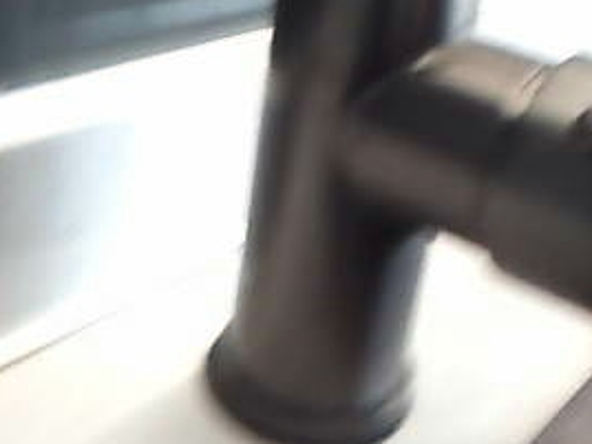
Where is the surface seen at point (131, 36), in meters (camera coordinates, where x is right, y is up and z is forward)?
(-0.043, 0.048, 0.262)

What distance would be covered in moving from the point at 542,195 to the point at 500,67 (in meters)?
0.026

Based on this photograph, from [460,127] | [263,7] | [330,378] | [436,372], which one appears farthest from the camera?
[263,7]

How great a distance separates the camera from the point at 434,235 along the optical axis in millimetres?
203

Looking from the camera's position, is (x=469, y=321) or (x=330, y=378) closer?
(x=330, y=378)

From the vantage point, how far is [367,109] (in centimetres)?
18.5

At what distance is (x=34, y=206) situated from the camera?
23.0 cm

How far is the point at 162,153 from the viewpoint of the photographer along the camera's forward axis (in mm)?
259

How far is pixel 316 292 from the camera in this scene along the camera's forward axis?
0.208 meters

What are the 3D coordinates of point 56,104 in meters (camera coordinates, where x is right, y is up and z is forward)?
(-0.054, 0.027, 0.231)

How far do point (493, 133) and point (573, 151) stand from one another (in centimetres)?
1.6

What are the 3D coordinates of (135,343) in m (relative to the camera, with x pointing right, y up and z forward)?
(-0.038, -0.029, 0.247)

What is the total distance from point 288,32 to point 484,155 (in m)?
0.047

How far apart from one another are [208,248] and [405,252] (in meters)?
0.095

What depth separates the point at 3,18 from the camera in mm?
227

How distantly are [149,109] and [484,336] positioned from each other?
0.352ft

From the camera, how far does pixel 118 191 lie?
24.8cm

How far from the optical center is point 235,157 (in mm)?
284

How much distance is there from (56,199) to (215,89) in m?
0.061

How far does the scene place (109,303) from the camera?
25.4 cm

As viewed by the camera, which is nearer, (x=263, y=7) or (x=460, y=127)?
(x=460, y=127)

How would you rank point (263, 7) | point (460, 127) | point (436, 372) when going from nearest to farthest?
point (460, 127), point (436, 372), point (263, 7)
